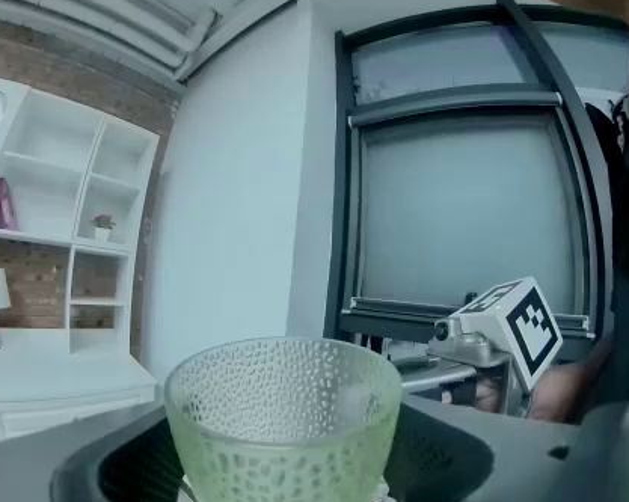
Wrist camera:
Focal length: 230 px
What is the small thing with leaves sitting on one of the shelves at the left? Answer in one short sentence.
It is a small plant in a white pot.

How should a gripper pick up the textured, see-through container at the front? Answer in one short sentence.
Grip it gently but securely by its side or rim and keep it upright, since it could crack or slip.

From this vantage point, how far off is the cup near (282, 453)? A rough figure will do.
4 cm

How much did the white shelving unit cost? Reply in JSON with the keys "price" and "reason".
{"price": null, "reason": "The photo doesn't show what the shelving unit cost."}

